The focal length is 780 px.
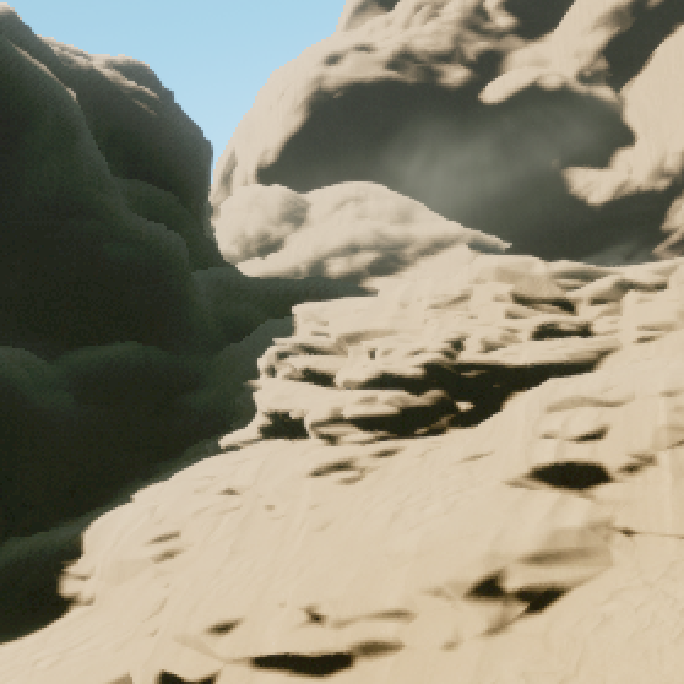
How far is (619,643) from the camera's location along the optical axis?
7.60 metres

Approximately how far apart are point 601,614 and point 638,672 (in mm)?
1345

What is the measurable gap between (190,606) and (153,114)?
5179cm

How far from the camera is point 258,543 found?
13193mm

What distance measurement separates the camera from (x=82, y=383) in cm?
2524

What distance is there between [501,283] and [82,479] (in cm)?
1261

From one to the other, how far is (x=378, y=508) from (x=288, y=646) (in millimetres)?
3465

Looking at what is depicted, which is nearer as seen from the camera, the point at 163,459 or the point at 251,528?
the point at 251,528

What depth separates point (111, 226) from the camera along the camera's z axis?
34312 millimetres

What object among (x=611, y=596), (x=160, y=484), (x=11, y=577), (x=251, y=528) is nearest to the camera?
(x=611, y=596)

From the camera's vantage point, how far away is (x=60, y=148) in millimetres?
38492

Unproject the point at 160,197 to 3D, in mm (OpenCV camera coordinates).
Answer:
(-10892, -8086, 49705)

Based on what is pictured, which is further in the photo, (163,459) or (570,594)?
(163,459)

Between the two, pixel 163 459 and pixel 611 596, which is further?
pixel 163 459

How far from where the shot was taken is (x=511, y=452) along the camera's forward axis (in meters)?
12.9

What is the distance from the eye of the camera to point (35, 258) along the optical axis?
31820mm

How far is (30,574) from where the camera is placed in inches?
595

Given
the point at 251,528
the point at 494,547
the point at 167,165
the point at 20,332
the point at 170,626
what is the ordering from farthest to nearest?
the point at 167,165 → the point at 20,332 → the point at 251,528 → the point at 170,626 → the point at 494,547

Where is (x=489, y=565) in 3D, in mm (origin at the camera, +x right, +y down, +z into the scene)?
(1843, 2825, 9477)

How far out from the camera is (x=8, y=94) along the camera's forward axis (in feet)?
112

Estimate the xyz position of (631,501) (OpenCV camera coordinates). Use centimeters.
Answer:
(409, 230, 1088)

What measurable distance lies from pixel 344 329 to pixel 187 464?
17.0 feet

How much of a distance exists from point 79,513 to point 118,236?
16146mm
